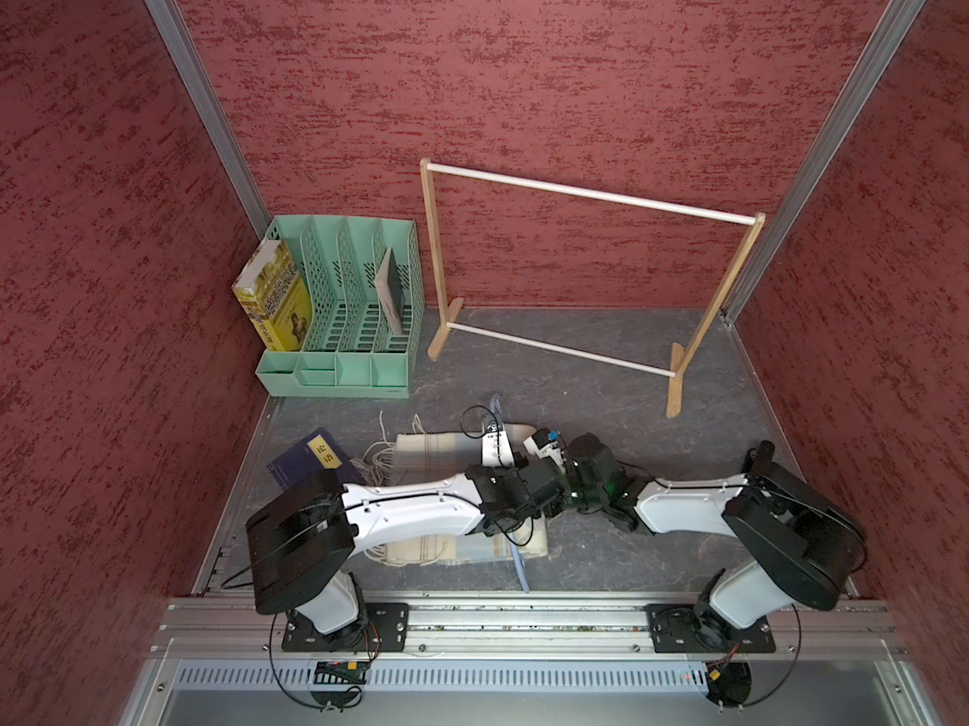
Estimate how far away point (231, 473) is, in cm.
95.2
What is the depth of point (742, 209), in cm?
103.5
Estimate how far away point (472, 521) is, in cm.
55.5
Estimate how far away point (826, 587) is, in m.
0.435
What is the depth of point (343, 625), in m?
0.629
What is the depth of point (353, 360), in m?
1.026
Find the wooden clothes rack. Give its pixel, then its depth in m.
(450, 308), 1.225 m
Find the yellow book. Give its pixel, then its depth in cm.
(271, 289), 95.7 cm
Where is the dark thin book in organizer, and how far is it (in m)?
(388, 284), 1.028 m
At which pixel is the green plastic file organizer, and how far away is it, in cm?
(348, 356), 102.1 cm
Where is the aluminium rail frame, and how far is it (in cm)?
(479, 659), 74.5 cm
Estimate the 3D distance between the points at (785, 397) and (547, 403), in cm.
55.5
